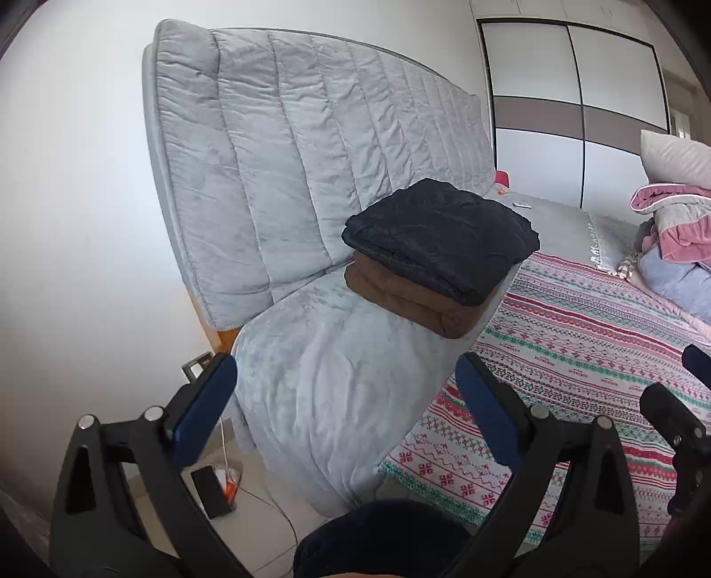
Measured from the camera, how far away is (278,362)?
0.431 m

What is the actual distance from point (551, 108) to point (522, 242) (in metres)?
2.099

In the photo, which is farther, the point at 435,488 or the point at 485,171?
the point at 485,171

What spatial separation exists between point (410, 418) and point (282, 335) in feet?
0.852

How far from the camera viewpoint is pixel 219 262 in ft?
1.403

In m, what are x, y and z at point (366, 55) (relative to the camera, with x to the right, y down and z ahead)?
(0.056, -0.659, 0.583)

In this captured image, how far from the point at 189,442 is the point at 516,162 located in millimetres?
2627

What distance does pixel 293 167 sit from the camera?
19.59 inches

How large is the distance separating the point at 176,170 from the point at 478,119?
1642mm

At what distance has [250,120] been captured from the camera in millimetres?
413

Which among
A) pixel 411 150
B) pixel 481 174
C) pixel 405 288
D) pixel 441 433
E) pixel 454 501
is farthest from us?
pixel 481 174

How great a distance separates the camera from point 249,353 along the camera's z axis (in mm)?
455

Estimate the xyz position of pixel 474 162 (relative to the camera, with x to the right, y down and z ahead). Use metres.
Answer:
(0.659, -0.631, 1.201)

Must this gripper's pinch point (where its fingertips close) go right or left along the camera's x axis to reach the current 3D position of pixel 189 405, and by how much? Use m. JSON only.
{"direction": "left", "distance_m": 0.049}

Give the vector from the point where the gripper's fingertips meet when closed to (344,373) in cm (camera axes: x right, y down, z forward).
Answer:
(-0.3, 10.2, 27.5)

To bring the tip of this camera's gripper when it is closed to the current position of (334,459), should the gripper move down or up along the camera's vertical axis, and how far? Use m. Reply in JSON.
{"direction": "down", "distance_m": 0.191}

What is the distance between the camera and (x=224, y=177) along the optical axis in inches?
15.97

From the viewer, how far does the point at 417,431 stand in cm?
32.1

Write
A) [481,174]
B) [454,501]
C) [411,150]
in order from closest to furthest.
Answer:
[454,501] → [411,150] → [481,174]

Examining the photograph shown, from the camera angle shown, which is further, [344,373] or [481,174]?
[481,174]

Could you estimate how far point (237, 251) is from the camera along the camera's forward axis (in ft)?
1.473

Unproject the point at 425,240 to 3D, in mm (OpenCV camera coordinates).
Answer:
(140, -79, 473)

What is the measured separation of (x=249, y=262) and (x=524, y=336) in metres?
0.524

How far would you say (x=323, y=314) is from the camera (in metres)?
0.521

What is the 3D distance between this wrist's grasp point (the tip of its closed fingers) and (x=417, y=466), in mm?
255

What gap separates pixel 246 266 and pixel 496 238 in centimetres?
47.9

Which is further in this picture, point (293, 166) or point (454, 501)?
point (293, 166)
